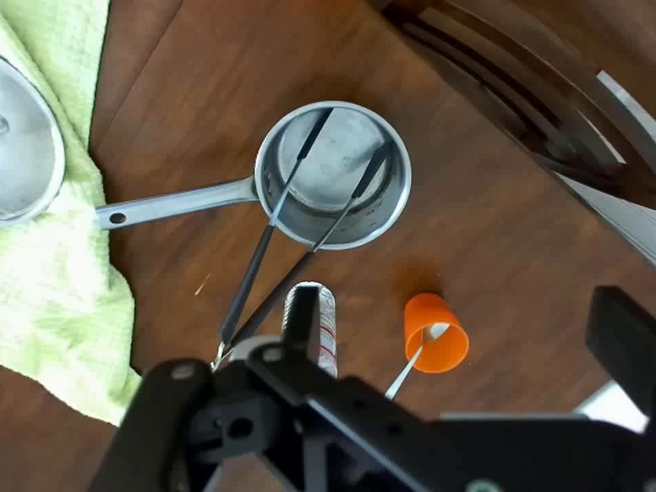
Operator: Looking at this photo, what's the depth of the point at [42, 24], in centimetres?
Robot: 49.7 centimetres
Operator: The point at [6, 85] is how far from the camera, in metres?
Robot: 0.514 metres
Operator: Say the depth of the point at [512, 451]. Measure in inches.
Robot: 3.4 inches
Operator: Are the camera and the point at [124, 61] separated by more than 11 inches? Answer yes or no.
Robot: yes
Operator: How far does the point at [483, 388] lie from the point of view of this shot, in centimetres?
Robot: 73.5 centimetres
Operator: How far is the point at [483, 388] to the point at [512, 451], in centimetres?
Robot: 70.2 centimetres
